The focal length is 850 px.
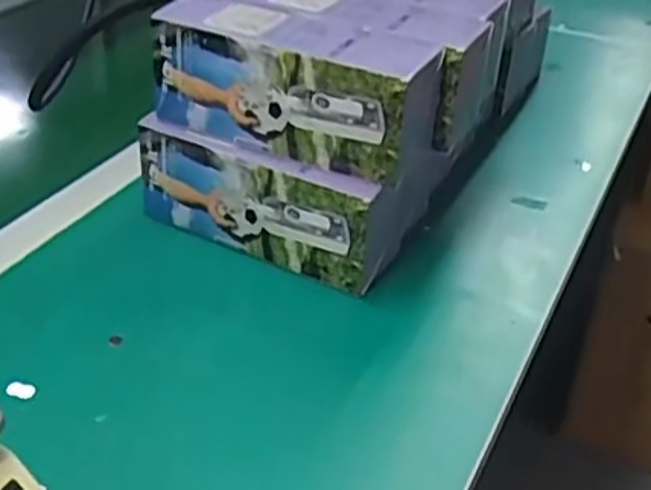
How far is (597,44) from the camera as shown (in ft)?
3.63

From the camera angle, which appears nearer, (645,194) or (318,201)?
(318,201)

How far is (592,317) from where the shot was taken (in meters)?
1.22

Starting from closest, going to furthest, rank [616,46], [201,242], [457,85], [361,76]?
[361,76] → [457,85] → [201,242] → [616,46]

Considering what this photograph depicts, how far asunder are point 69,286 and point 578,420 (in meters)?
0.90

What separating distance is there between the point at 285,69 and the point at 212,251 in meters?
0.16

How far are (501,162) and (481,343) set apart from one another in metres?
0.23

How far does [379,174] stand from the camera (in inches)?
21.52

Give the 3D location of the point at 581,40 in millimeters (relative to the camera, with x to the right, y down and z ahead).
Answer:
(325, -260, 1083)

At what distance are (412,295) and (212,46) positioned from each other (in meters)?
0.22

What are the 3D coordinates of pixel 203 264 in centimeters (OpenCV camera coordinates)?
(-9.0, 1.4, 61.9)

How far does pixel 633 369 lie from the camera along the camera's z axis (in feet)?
4.19

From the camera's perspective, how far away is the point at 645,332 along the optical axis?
125.3 centimetres

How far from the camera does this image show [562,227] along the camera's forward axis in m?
0.68

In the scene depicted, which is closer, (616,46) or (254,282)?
(254,282)

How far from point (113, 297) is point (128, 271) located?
3.1cm

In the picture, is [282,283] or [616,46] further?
[616,46]

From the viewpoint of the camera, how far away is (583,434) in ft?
4.18

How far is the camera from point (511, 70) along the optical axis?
0.86 m

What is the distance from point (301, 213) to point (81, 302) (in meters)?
0.16

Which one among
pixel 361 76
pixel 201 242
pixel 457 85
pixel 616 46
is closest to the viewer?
pixel 361 76

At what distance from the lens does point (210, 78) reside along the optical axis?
1.897 feet

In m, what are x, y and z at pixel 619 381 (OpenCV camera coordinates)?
(0.432, 0.200, 1.273)
